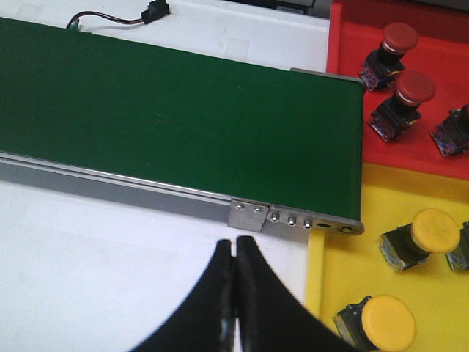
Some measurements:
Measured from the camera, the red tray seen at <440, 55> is 48 centimetres away.
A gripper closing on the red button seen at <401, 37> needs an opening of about 4 centimetres.
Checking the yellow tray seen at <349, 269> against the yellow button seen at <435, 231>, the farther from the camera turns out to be the yellow tray.
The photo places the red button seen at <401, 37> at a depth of 39 centimetres.
